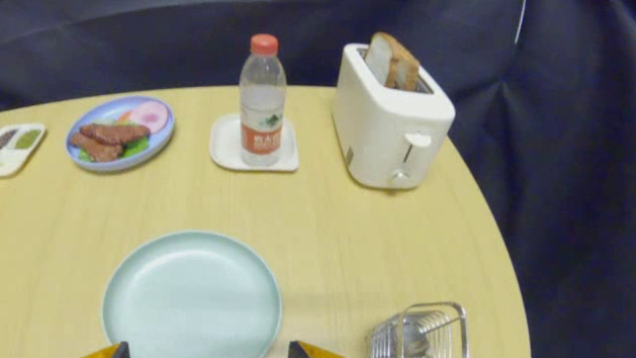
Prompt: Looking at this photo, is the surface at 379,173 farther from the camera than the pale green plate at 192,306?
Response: yes

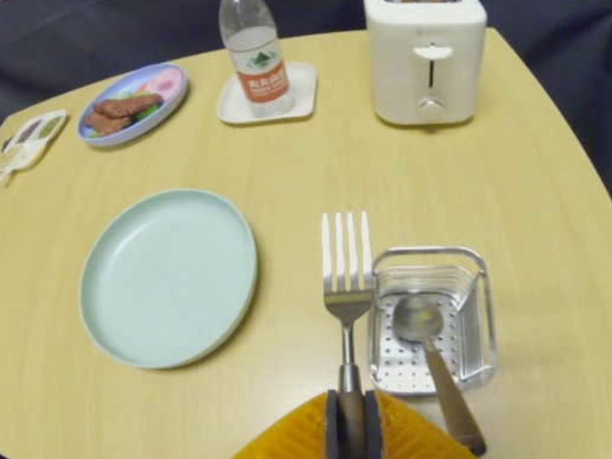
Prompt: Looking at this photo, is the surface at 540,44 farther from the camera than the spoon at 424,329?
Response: yes

